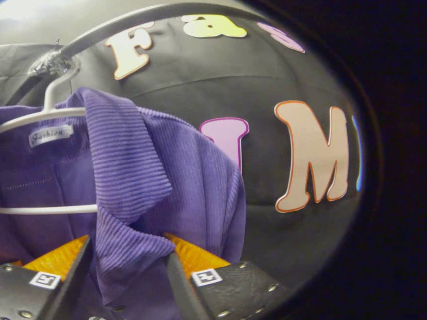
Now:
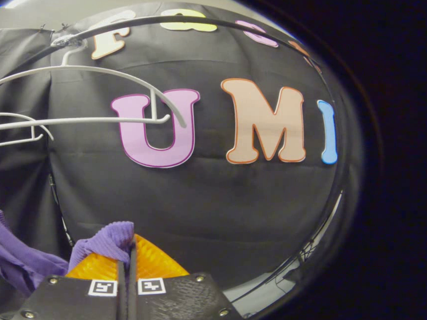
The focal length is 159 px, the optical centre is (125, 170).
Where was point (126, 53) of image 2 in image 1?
[153, 71]
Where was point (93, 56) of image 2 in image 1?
[116, 75]
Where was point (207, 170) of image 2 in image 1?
[251, 218]
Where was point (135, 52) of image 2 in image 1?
[163, 69]
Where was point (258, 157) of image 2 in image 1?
[308, 201]
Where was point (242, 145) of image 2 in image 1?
[294, 190]
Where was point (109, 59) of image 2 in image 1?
[134, 79]
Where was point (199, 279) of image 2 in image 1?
on the gripper
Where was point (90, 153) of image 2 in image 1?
hidden
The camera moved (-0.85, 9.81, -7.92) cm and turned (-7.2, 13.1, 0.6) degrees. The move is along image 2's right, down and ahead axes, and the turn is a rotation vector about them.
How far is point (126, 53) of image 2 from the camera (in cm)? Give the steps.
In image 1: (153, 71)
Lens distortion: too large to triangulate
Estimated depth ≈ 44.2 cm
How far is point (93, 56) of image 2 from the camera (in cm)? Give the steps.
In image 1: (116, 75)
Lens distortion: too large to triangulate
Estimated depth ≈ 49.8 cm
